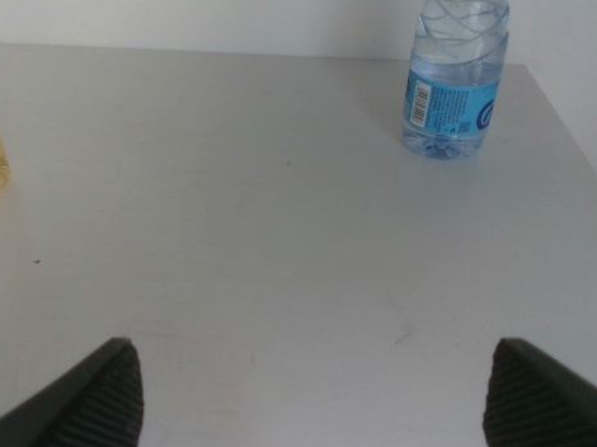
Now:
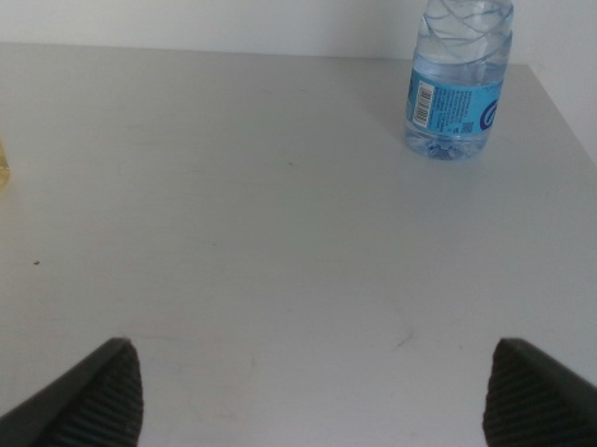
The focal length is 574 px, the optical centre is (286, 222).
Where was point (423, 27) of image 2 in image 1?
[420, 27]
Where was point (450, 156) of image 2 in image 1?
[447, 156]
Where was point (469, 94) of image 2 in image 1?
[465, 94]
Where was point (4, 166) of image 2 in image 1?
[4, 166]
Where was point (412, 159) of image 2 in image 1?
[409, 158]
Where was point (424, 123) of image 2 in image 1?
[422, 123]
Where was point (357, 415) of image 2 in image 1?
[355, 411]
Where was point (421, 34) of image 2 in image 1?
[417, 35]
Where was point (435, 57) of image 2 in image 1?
[431, 57]
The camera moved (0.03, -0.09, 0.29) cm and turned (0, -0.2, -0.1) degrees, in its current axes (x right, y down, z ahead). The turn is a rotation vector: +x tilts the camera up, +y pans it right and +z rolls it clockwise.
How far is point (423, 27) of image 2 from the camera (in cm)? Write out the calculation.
In image 1: (420, 27)
Lens distortion: small
Corrected for the turn = (420, 27) rotated by (0, 0.2, 0.1) degrees = (422, 27)
Parallax in x = 422 - 423 = -1 px, too small to triangulate
Estimated depth ≈ 41.6 cm
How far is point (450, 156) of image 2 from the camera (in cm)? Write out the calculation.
In image 1: (447, 156)
Lens distortion: small
Corrected for the turn = (447, 156) rotated by (0, 0.2, 0.1) degrees = (449, 156)
Parallax in x = 449 - 450 = -1 px, too small to triangulate
Estimated depth ≈ 44.1 cm
